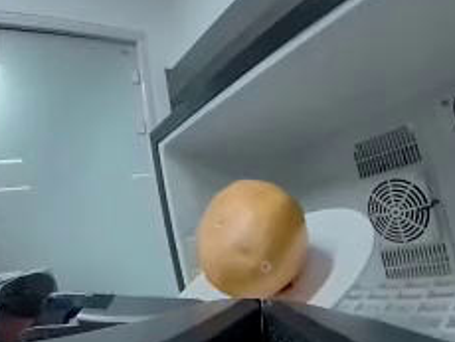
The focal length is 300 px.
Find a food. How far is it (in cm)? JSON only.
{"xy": [252, 232], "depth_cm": 15.3}
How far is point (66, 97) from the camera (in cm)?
150.5
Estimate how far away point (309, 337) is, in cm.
7.7
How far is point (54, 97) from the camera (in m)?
1.46
